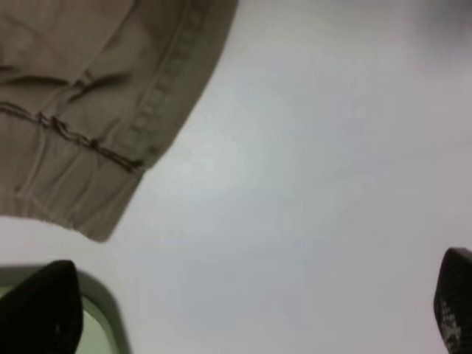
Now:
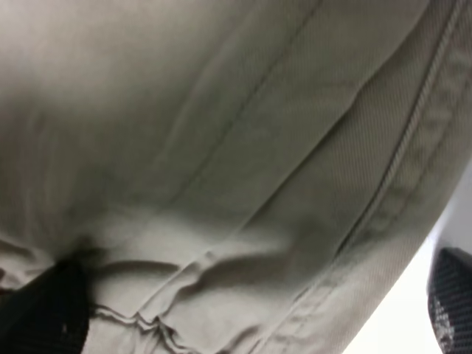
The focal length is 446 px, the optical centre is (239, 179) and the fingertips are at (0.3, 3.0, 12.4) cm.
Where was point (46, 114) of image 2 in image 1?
out of view
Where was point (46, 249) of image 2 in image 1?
out of view
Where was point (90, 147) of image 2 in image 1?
out of view
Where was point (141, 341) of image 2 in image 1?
[44, 132]
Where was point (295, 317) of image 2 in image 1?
[143, 112]
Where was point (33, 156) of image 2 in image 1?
out of view
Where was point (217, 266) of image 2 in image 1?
[95, 83]
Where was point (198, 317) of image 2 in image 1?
[81, 112]
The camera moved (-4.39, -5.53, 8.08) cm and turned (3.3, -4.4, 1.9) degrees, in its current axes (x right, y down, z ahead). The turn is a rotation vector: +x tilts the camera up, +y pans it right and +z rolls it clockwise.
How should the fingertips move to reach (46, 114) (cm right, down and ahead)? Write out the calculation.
Match in image 1: out of view, so can't triangulate
Depth ≈ 10.6 cm
Right of the camera = (x - centre x) × depth / focal length = (46 - 239) × 10.6 / 446 = -4.6 cm
Down from the camera = (y - centre y) × depth / focal length = (114 - 179) × 10.6 / 446 = -1.5 cm
From the fingertips = (right, down, depth) - fingertips = (-4.6, -1.5, 10.6) - (0.3, 3.0, 12.4) = (-4.9, -4.5, -1.8) cm
Between the fingers? no
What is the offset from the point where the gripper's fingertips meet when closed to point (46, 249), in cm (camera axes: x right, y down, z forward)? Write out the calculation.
Match in image 1: out of view, so can't triangulate
Depth ≈ 12.0 cm
Right of the camera = (x - centre x) × depth / focal length = (46 - 239) × 12.0 / 446 = -5.2 cm
Down from the camera = (y - centre y) × depth / focal length = (249 - 179) × 12.0 / 446 = 1.9 cm
From the fingertips = (right, down, depth) - fingertips = (-5.2, 1.9, 12.0) - (0.3, 3.0, 12.4) = (-5.5, -1.1, -0.4) cm
Between the fingers? no
